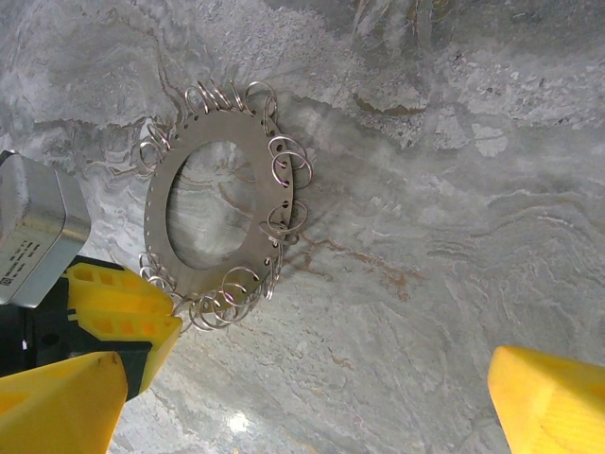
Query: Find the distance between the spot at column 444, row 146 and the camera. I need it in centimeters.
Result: About 16.2 centimeters
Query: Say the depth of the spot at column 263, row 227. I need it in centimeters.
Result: About 21.5 centimeters
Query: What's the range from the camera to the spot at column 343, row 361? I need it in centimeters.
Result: About 17.6 centimeters
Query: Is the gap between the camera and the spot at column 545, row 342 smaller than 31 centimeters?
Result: Yes
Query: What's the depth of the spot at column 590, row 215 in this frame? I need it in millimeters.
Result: About 130 millimeters
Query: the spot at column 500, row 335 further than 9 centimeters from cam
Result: Yes
